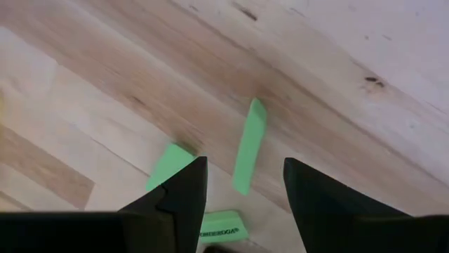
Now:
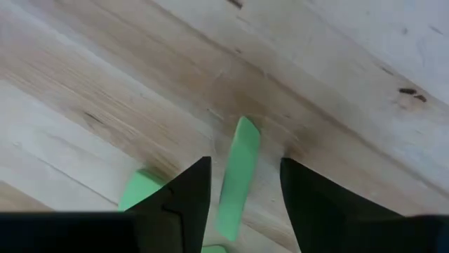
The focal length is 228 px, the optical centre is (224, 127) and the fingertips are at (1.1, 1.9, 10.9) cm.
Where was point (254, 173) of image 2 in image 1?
[262, 143]
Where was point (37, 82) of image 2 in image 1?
[97, 72]
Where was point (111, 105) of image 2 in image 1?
[155, 91]
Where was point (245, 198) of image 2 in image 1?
[255, 166]
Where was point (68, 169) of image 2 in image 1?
[112, 145]
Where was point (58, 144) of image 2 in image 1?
[107, 123]
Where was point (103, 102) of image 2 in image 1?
[148, 88]
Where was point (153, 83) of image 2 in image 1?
[189, 74]
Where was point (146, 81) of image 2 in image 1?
[183, 72]
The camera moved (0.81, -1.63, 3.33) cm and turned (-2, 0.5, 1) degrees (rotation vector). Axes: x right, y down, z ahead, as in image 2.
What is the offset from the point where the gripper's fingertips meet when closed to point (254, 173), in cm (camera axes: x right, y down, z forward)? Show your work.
Match in image 1: (262, 143)
Lens distortion: small
Corrected for the turn = (262, 143) rotated by (2, -0.5, -1) degrees = (260, 134)
Shift in y = 134 − 173 = -39 px
Pixels from centre = 134 − 127 = 7 px
Depth = (focal length × move down − pixels from centre × move ahead) ÷ shift = (228 × (-1.63) − 7 × 3.33) ÷ (-39) = (-371.64 − 23.31) ÷ (-39) = -394.95 ÷ (-39) = 10.1 cm
Right of the camera = (x − centre x) × depth ÷ focal length = (254 − 224) × 10.1 ÷ 228 = 1.3 cm
Down from the camera = (y − centre y) × depth ÷ focal length = (173 − 127) × 10.1 ÷ 228 = 2.0 cm
Offset = (right, down, depth) − fingertips = (1.3, 2.0, 10.1) − (1.1, 1.9, 10.9) = (0.2, 0.1, -0.8) cm
Between the fingers? yes
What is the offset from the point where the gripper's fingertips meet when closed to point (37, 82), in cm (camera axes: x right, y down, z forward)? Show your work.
Match in image 1: (97, 72)
Lens distortion: small
Corrected for the turn = (97, 72) rotated by (2, -0.5, -1) degrees = (92, 65)
Shift in x = 92 − 37 = 55 px
Pixels from centre = 92 − 224 = -132 px
Depth = (focal length × move right − pixels from centre × move ahead) ÷ shift = (228 × 0.81 − (-132) × 3.33) ÷ 55 = (184.68 − (-439.56)) ÷ 55 = 624.24 ÷ 55 = 11.3 cm
Right of the camera ≈ -9.4 cm
Down from the camera ≈ -2.3 cm
Offset = (right, down, depth) − fingertips = (-9.4, -2.3, 11.3) − (1.1, 1.9, 10.9) = (-10.5, -4.2, 0.4) cm
Between the fingers? no
